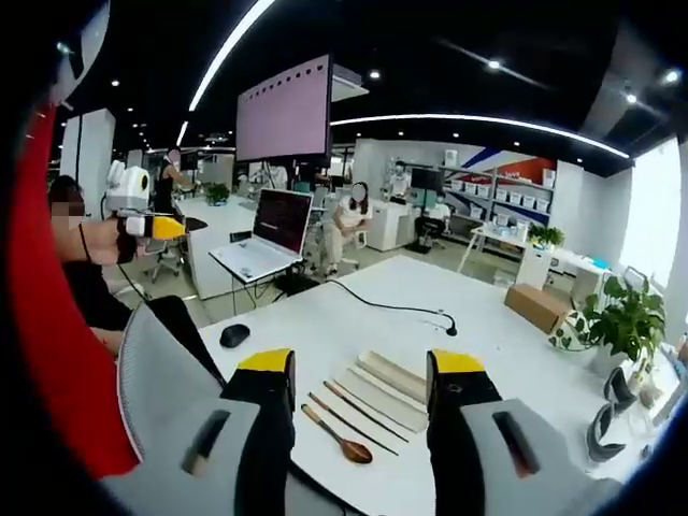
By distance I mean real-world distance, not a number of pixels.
### Please determine how far apart the point at (416, 380) and the point at (518, 191) are. A rough figure will do. Answer in a sentence.
In the real scene, the point at (416, 380) and the point at (518, 191) are separated by 5.5 m, point to point.

### If I'm looking through this camera, how far away is the point at (518, 191)? A rough figure will do. Answer in a sentence.
The estimated depth of the point at (518, 191) from the camera is 4.2 m.

### Check which of the point at (341, 72) and the point at (447, 187) is farther from the camera. Answer in a sentence.
Comparing how far the point at (341, 72) and the point at (447, 187) are from the camera, the farther is the point at (447, 187).

### Tell which is farther away: the point at (416, 380) or the point at (229, 248). Answer in a sentence.
Between the point at (416, 380) and the point at (229, 248), the one lying at greater depth is the point at (229, 248).

### Tell me whether the point at (512, 373) is closer to the camera than the point at (516, 233). True or false?
true

